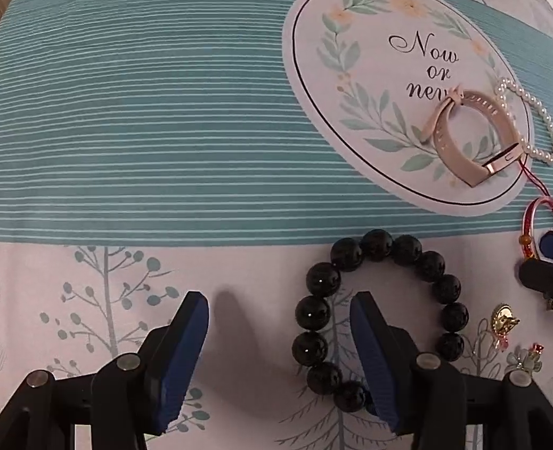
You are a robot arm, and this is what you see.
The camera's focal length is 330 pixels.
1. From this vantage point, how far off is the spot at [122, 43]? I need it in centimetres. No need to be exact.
Depth: 16 centimetres.
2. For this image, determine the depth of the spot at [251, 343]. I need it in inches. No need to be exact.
Maybe 5 inches.
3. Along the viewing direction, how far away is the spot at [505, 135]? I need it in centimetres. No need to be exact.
I'd say 17 centimetres.
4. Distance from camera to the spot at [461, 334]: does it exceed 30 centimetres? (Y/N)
N
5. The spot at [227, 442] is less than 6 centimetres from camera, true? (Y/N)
N
